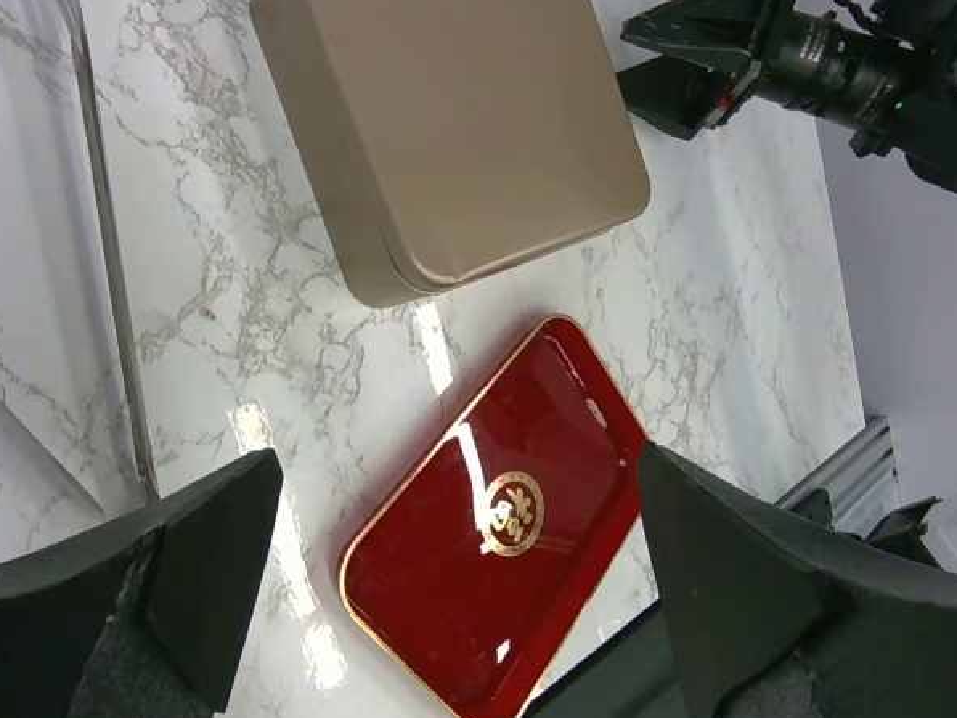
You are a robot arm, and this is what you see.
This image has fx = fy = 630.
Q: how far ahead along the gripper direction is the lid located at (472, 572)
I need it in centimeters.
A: 7.9 cm
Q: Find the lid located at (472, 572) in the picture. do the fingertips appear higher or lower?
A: higher
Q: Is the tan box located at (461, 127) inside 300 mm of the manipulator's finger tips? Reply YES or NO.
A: YES
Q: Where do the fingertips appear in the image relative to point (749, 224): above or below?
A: below
